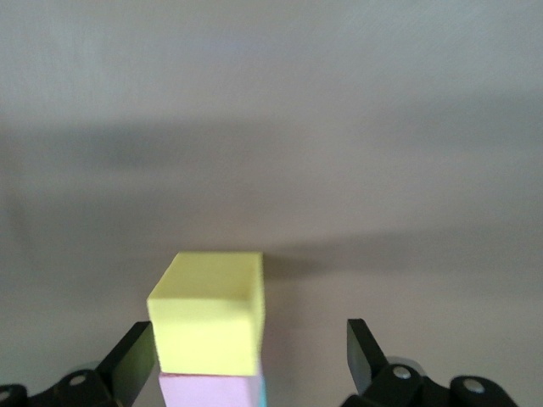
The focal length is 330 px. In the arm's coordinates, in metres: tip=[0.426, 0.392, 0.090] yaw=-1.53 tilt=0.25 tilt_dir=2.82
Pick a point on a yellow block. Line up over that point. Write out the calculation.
Yellow block: at (206, 301)
Spot straight below the gripper: (268, 244)
Gap right in the image ≈ -0.029 m
Gap up in the image ≈ -0.003 m
Image right, in the arm's axes = (cos(yaw), sin(yaw)) = (cos(-1.53), sin(-1.53)) = (0.041, -0.999)
Image up, in the arm's axes = (-sin(yaw), cos(yaw)) = (0.999, 0.041)
Move = gap right * image right + gap up * image up = -0.029 * (0.041, -0.999) + (-0.003) * (0.999, 0.041) = (-0.004, 0.029) m
New position = tip + move = (0.426, 0.392) + (-0.004, 0.029) = (0.422, 0.421) m
Length of the move = sqrt((-0.004)^2 + 0.029^2) = 0.029 m
Lined up to begin with (within 0.02 m)? 0.029 >= 0.02, so no
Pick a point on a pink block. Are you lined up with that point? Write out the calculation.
Pink block: at (183, 390)
Spot straight below the gripper: (268, 244)
Gap right in the image ≈ -0.049 m
Gap up in the image ≈ -0.069 m
Image right, in the arm's axes = (cos(yaw), sin(yaw)) = (cos(-1.53), sin(-1.53)) = (0.041, -0.999)
Image up, in the arm's axes = (-sin(yaw), cos(yaw)) = (0.999, 0.041)
Move = gap right * image right + gap up * image up = -0.049 * (0.041, -0.999) + (-0.069) * (0.999, 0.041) = (-0.071, 0.046) m
New position = tip + move = (0.426, 0.392) + (-0.071, 0.046) = (0.355, 0.438) m
Length of the move = sqrt((-0.071)^2 + 0.046^2) = 0.085 m
Lined up (within 0.02 m)? 0.085 >= 0.02, so no
